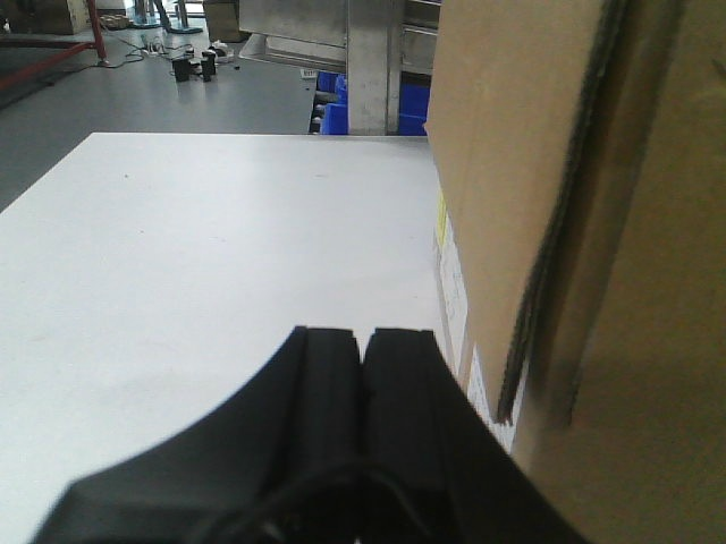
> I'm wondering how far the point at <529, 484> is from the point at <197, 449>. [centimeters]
4.0 centimeters
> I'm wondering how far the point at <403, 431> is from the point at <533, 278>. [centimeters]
4.9 centimeters
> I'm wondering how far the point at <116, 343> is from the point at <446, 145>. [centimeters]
25.5 centimeters
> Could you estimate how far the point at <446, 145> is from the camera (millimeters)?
251 millimeters
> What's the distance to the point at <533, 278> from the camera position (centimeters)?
11.4 centimeters
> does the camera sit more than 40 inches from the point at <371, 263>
no
